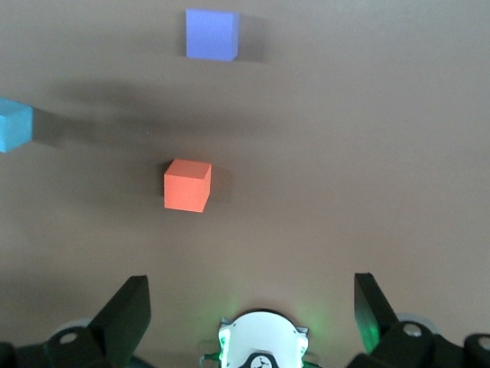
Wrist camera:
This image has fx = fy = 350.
For the blue block at x=212, y=29 to switch to the other side of the gripper, must it move left or right in the camera's view?

right

Which edge of the blue block at x=212, y=29, right or left as the camera sees it, should a person grab to hold it at the end farthest from the gripper?

left

